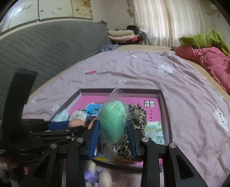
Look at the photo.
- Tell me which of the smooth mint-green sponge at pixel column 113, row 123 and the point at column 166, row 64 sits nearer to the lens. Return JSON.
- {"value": "smooth mint-green sponge at pixel column 113, row 123"}
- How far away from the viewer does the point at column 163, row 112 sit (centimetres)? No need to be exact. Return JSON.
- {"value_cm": 21}
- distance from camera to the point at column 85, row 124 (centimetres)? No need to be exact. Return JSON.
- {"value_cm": 16}
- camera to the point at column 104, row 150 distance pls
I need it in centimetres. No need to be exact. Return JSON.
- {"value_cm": 12}
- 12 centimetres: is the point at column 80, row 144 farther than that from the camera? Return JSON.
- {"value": false}
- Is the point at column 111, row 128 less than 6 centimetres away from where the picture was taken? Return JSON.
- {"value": false}
